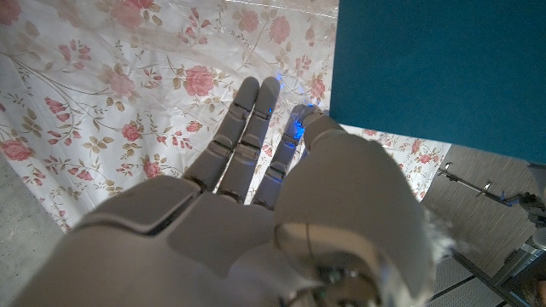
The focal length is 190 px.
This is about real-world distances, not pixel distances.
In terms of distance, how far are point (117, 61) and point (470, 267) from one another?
2.382 metres

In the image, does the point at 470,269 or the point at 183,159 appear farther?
the point at 470,269

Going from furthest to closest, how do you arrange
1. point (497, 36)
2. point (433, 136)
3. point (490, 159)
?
point (490, 159), point (433, 136), point (497, 36)

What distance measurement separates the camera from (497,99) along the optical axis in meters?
0.075

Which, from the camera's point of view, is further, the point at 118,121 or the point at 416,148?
the point at 416,148

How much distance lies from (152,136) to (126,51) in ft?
0.702

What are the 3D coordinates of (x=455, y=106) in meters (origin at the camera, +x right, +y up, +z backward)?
(0.078, 0.022, -0.083)

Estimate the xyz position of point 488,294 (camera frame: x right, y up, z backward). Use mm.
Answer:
(1516, -892, -1364)

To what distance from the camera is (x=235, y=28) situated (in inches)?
20.88

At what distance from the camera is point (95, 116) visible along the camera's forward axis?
1.740 ft

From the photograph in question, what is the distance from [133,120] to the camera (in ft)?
1.863

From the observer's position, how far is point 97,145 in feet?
1.847

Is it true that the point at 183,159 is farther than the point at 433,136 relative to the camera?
Yes

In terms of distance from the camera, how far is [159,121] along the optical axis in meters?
0.574

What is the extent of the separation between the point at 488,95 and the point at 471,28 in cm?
2.5

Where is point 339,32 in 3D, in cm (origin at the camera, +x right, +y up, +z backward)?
(3.2, 5.9, -9.6)

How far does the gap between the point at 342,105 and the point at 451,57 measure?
1.86 inches

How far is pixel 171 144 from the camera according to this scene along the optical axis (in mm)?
613

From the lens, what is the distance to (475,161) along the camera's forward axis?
1.474m

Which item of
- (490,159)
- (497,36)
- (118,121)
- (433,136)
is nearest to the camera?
(497,36)

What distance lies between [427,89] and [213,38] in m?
0.575

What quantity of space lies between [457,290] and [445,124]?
6.438 feet

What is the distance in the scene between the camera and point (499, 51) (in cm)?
7.0
